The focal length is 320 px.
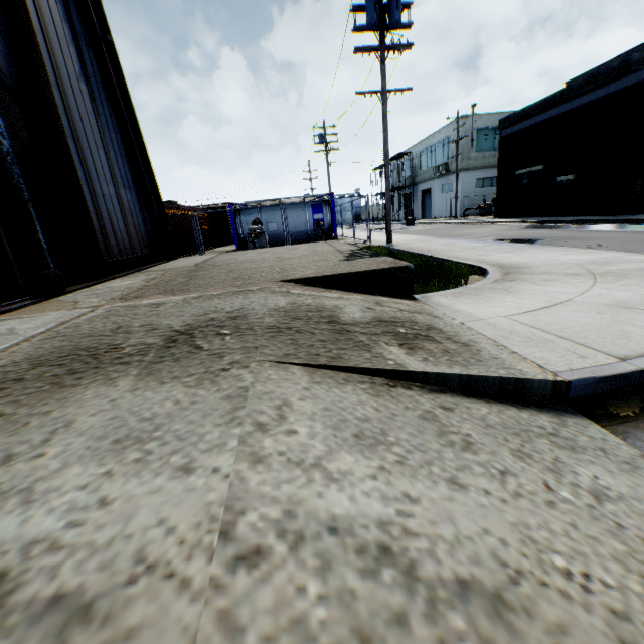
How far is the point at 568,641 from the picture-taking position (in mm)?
805

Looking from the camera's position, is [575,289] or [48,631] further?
[575,289]

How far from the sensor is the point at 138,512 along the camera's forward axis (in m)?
0.98

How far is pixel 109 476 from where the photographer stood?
1147mm

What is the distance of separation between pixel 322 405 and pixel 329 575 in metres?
0.86

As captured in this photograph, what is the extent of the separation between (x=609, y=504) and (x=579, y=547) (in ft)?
1.40

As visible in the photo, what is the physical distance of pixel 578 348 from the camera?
111 inches

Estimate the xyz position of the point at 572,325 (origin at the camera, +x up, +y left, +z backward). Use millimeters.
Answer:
(-36, -2578, -3320)

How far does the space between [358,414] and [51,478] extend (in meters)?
1.27

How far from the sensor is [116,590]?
0.77 m

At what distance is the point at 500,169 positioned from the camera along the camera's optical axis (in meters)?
25.0

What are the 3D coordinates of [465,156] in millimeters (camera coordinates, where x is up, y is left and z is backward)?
(17446, -15113, -33938)

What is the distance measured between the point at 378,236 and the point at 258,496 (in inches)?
784

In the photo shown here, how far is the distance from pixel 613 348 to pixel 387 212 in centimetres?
1266

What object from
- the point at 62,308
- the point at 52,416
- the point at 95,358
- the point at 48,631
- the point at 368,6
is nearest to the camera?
the point at 48,631

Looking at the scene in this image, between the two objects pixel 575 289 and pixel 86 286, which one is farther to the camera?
pixel 86 286

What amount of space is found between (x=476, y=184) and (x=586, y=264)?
113 ft

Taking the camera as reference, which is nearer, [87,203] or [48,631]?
[48,631]

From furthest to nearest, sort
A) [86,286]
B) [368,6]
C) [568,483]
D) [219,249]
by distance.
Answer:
[219,249] > [368,6] > [86,286] > [568,483]

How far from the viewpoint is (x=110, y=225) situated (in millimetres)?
8188

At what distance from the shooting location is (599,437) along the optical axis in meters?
1.98

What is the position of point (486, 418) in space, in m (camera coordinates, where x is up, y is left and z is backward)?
(-0.57, -0.98, -1.91)

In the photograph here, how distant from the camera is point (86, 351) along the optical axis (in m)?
2.53
